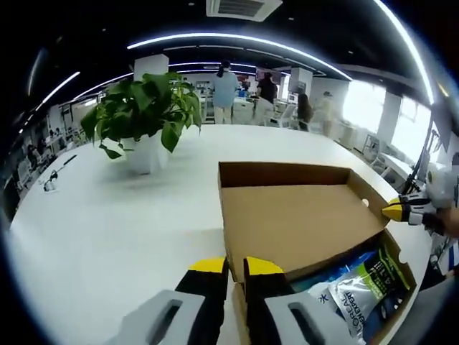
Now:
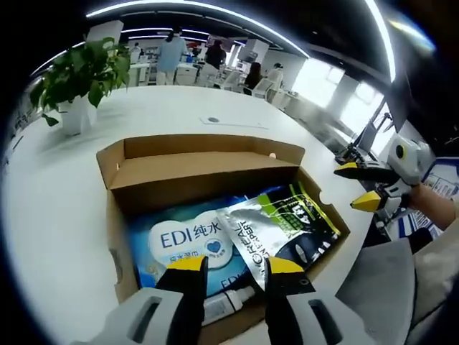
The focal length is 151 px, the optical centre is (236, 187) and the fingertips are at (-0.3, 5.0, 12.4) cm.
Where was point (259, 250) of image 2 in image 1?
[357, 314]
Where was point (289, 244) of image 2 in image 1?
[377, 307]
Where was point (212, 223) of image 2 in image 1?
[322, 295]
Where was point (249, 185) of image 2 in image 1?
[350, 255]
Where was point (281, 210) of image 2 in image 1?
[372, 276]
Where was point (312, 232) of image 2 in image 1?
[392, 292]
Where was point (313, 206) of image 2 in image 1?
[393, 266]
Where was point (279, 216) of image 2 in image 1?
[371, 282]
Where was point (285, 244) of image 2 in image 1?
[375, 307]
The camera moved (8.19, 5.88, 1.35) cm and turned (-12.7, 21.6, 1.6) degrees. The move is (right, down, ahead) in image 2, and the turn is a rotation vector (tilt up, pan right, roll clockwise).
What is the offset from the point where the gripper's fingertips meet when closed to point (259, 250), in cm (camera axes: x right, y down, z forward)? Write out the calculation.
Same point in image 1: (357, 314)
Lens distortion: too large to triangulate
Depth by eye: about 15.3 cm
Right of the camera: about 2.4 cm
Down from the camera: about 6.8 cm
Offset = (right, down, depth) - fingertips = (2.4, 6.8, 15.3) - (-0.3, 5.0, 12.4) = (2.7, 1.8, 2.9) cm
Between the fingers? no
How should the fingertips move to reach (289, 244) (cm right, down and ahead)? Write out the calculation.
Same point in image 1: (377, 307)
Lens distortion: too large to triangulate
Depth by eye: about 16.2 cm
Right of the camera: about 6.2 cm
Down from the camera: about 6.8 cm
Offset = (right, down, depth) - fingertips = (6.2, 6.8, 16.2) - (-0.3, 5.0, 12.4) = (6.5, 1.8, 3.8) cm
Between the fingers? no
